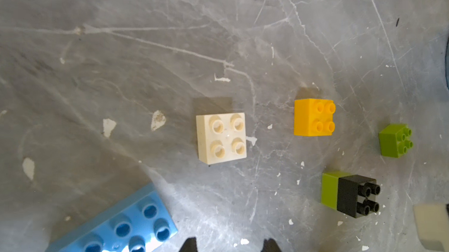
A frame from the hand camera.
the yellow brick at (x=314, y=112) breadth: 1.4 in
